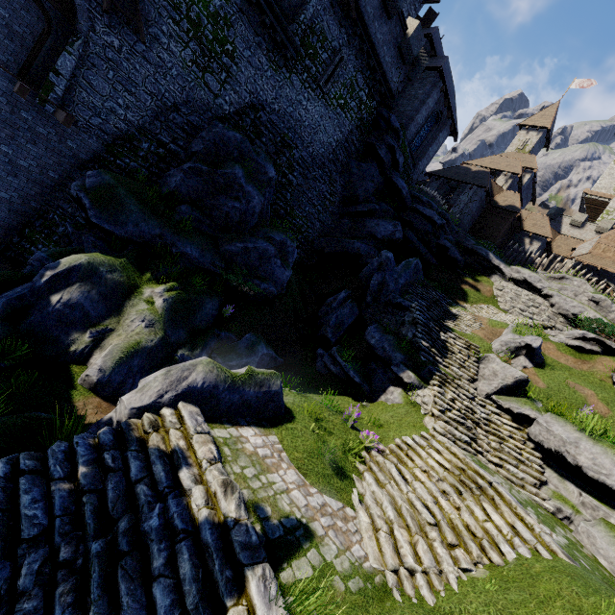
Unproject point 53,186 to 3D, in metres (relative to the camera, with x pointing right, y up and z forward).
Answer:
(-10.85, 5.15, 13.12)

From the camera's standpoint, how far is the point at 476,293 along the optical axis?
969 inches

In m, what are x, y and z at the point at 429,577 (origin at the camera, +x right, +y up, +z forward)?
(2.17, -4.81, 5.49)

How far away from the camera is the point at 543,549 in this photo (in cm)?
592

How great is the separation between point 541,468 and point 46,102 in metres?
22.2

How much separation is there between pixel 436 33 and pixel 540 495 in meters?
34.2

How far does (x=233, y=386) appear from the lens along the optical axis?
696 cm

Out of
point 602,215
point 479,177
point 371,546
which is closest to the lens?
point 371,546

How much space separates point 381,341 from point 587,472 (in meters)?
7.80

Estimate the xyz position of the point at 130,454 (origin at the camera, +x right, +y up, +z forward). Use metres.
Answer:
(-2.96, -2.45, 5.14)

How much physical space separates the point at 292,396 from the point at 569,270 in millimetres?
28022

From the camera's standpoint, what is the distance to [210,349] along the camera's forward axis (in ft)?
39.9

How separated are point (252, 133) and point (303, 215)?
617 centimetres

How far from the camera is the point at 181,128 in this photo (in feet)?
47.9

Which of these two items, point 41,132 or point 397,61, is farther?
point 397,61

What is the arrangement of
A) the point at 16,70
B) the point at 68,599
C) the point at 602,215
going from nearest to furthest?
the point at 68,599 → the point at 16,70 → the point at 602,215

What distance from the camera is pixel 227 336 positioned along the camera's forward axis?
13.0 m

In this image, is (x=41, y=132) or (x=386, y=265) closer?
(x=41, y=132)

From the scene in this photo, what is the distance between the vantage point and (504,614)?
4.68 m

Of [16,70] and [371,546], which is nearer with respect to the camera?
[371,546]

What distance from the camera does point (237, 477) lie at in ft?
18.1

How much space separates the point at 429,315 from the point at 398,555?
11.8 metres

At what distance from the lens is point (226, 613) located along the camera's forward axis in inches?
144
